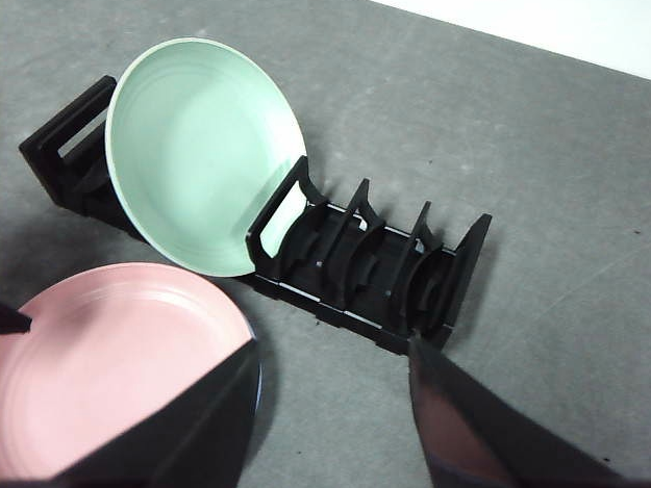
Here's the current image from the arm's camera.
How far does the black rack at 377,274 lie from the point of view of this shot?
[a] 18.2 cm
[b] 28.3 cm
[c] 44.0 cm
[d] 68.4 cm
c
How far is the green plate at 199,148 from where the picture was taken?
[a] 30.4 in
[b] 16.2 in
b
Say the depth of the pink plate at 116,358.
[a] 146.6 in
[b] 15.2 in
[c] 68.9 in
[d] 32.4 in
b
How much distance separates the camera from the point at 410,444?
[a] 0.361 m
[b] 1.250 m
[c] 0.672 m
a
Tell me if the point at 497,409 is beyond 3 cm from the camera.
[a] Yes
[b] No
a
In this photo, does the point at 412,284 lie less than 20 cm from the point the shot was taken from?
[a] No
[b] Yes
a
